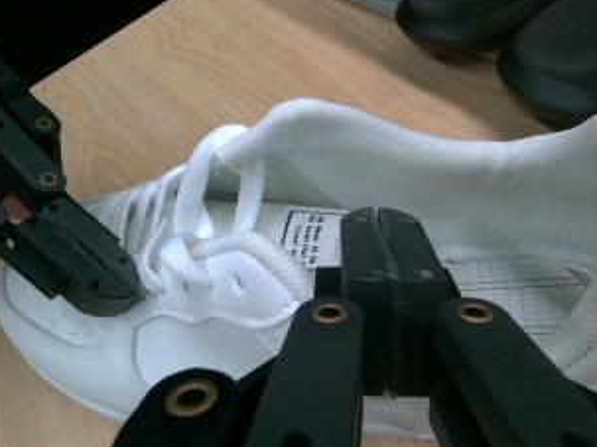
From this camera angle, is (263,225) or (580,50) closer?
(263,225)

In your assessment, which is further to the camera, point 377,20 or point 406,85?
point 377,20

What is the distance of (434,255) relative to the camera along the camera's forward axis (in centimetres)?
8.3

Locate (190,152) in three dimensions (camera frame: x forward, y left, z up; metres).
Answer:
(0.303, 0.073, 0.049)

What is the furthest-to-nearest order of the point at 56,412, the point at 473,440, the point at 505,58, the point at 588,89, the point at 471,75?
the point at 471,75, the point at 56,412, the point at 505,58, the point at 588,89, the point at 473,440

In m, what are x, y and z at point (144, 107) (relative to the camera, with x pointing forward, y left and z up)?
(0.354, 0.121, 0.093)

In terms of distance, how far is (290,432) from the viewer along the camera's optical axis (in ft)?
0.160

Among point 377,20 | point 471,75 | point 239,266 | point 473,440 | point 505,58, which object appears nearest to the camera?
point 473,440

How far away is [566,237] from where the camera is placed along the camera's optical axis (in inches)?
4.28

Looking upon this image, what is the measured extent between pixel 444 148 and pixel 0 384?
0.857 feet

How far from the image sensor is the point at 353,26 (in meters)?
0.324

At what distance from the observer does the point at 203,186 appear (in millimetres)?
144

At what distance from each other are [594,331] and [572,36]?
0.567 feet

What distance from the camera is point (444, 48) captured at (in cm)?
23.9

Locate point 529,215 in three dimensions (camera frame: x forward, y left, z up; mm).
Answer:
(114, -65, 2)

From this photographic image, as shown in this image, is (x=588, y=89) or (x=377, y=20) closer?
(x=588, y=89)

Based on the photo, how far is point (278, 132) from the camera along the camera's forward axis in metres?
0.109

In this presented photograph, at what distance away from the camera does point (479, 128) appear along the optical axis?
22.9 cm

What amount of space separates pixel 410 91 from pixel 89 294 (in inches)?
8.32

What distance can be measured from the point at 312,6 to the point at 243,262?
30.5 centimetres

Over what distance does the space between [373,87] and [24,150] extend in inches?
7.83

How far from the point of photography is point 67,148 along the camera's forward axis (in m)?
0.358

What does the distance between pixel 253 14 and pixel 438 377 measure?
382mm
